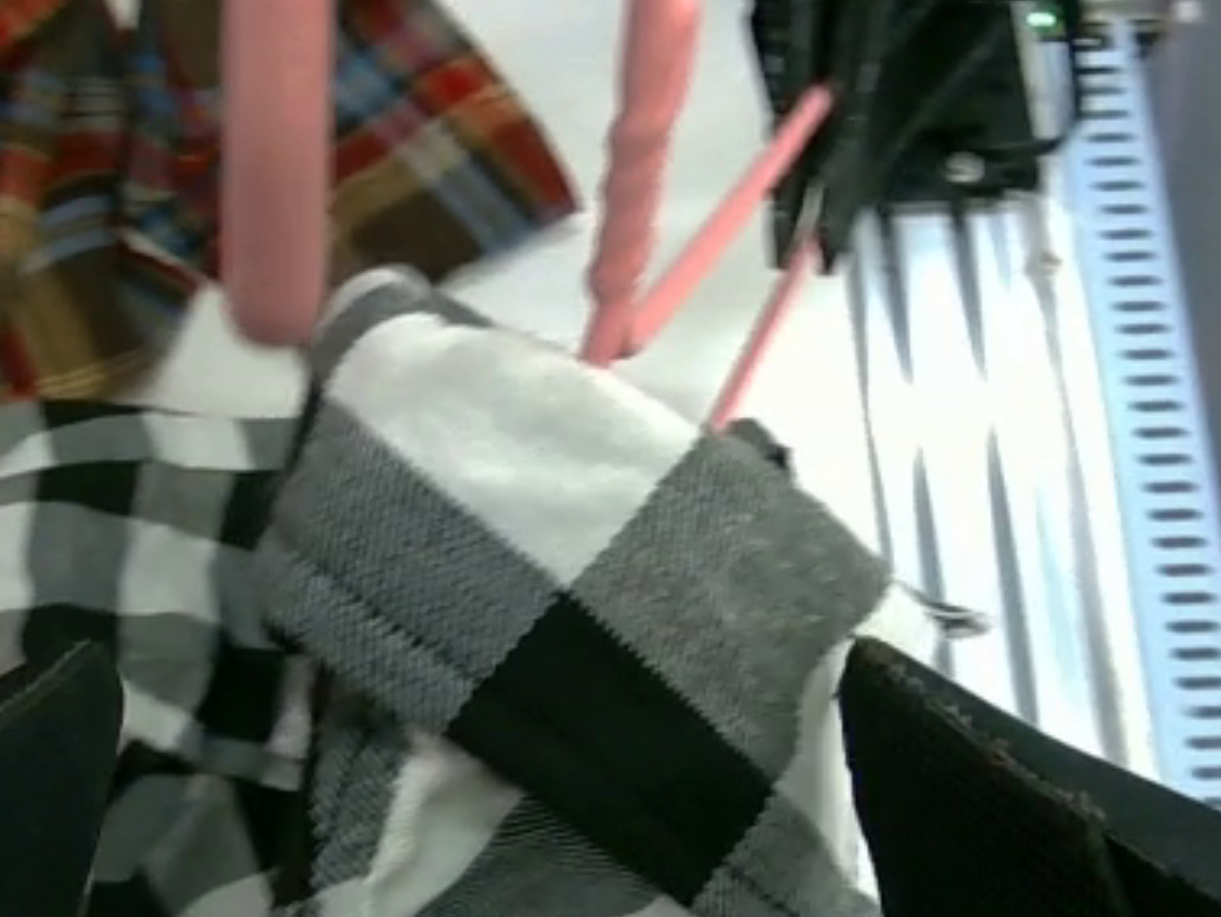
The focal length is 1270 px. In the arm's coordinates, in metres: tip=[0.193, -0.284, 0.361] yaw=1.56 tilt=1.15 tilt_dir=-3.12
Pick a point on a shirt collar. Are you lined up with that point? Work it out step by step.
Shirt collar: pixel (604, 626)
Going straight down, the gripper lands at: (465, 676)
Offset right in the image ≈ 0.016 m
Offset up in the image ≈ 0.002 m
Image right, in the arm's axes = (cos(yaw), sin(yaw)) = (cos(1.56), sin(1.56)) = (0.011, 1.000)
Image up, in the arm's axes = (-sin(yaw), cos(yaw)) = (-1.000, 0.011)
Move = offset right × image right + offset up × image up = 0.016 × (0.011, 1.000) + 0.002 × (-1.000, 0.011) = (-0.002, 0.016) m
New position = tip + move = (0.193, -0.284) + (-0.002, 0.016) = (0.191, -0.268) m
Distance to move = √((-0.002)² + 0.016²) = 0.016 m
Lined up (within 0.02 m)? 0.016 < 0.02, so yes
